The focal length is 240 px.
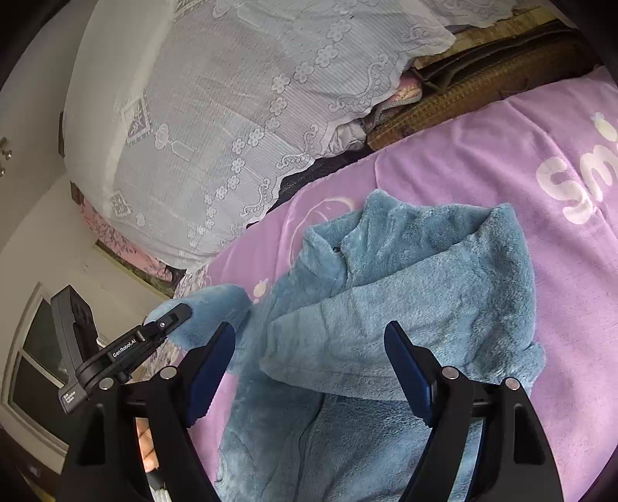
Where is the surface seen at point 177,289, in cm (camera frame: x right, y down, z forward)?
(-68.3, 13.8, 107.3)

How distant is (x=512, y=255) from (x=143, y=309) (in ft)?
6.71

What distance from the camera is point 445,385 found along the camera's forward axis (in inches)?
2.58

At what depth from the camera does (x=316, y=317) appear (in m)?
0.27

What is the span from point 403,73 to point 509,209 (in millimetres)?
385

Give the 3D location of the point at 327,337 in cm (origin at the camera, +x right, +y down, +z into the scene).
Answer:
(1.7, 7.8, 24.1)

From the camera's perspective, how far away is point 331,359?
218 mm

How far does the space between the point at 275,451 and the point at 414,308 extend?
21.4 centimetres

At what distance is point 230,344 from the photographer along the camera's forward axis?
0.352 ft

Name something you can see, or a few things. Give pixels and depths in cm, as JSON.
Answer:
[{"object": "small blue fleece jacket", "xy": [406, 309], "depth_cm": 18.9}]

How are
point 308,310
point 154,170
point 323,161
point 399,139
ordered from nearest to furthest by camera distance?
1. point 308,310
2. point 399,139
3. point 323,161
4. point 154,170

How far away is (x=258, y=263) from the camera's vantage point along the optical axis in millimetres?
518

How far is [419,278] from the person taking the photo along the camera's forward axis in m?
0.19

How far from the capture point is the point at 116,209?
79.9 centimetres

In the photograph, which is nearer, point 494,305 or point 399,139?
point 494,305

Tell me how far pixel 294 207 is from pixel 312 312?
12.21 inches

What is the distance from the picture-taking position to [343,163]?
560 millimetres

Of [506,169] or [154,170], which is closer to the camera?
[506,169]
